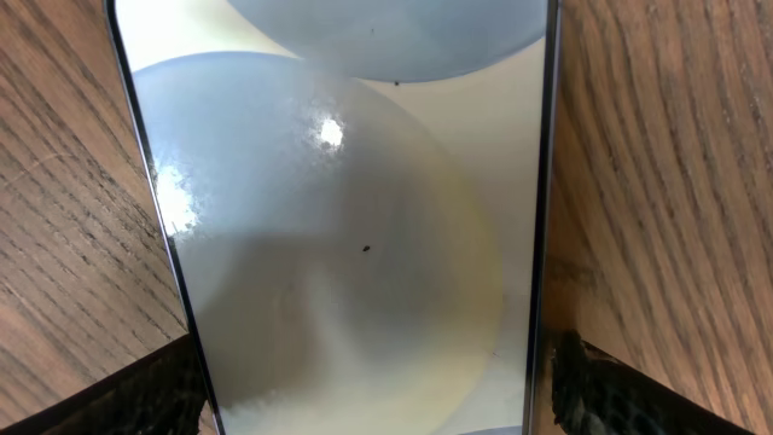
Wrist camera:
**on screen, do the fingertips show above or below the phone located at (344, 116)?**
Below.

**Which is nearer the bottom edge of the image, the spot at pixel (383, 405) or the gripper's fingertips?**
The spot at pixel (383, 405).

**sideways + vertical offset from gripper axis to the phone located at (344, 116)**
Left: 7 mm, up: 56 mm.

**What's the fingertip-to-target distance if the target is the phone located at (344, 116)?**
Roughly 57 mm.

